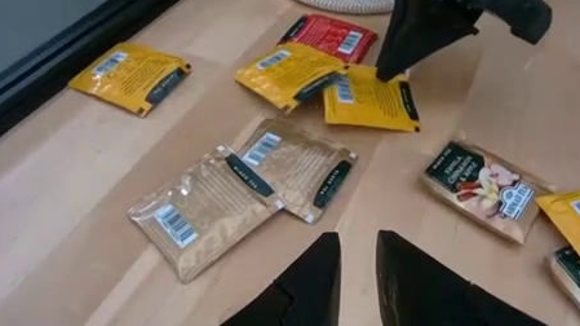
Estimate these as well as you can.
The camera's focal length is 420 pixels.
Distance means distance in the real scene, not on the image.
Tell me how far it is between the spot at [110, 150] and the spot at [526, 39]. Answer in a sentence.
The vector from the spot at [110, 150] to the spot at [526, 39] has a length of 28.2 centimetres.
Tell me how far it is between the spot at [78, 264] and the spot at [36, 127]. Answer in a sentence.
The vector from the spot at [78, 264] to the spot at [36, 127] has a length of 12.5 centimetres.
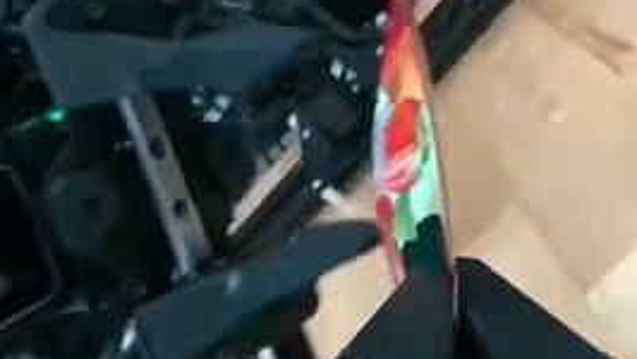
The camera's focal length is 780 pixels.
Tell me how far it is between the spot at [561, 156] and the spot at [609, 281]. Answer in a sentence.
The vector from the spot at [561, 156] to the spot at [609, 281] has a length of 10.5 centimetres.
Tell me how far it is between the spot at [508, 297] and the spot at [87, 151]. Answer in a sentence.
The vector from the spot at [508, 297] to the spot at [87, 151] has a length of 17.6 centimetres.
